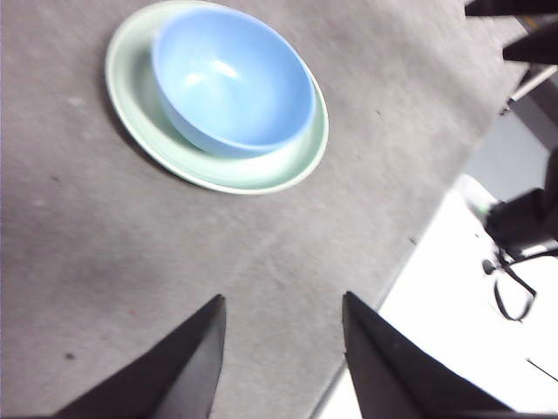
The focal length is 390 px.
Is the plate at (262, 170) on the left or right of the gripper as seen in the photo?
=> Left!
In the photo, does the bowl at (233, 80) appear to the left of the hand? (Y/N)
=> Y.
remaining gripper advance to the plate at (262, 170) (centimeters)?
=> 25.4 centimeters forward.
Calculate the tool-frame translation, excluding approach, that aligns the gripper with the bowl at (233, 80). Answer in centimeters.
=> 5.2 centimeters left, then 5.4 centimeters up.
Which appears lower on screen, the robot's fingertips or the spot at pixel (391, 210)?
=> The robot's fingertips.
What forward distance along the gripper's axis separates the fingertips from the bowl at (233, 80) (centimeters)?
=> 30.4 centimeters forward.
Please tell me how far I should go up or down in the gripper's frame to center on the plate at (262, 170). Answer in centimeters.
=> 2.4 centimeters down.
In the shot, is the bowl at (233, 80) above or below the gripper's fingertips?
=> Above.
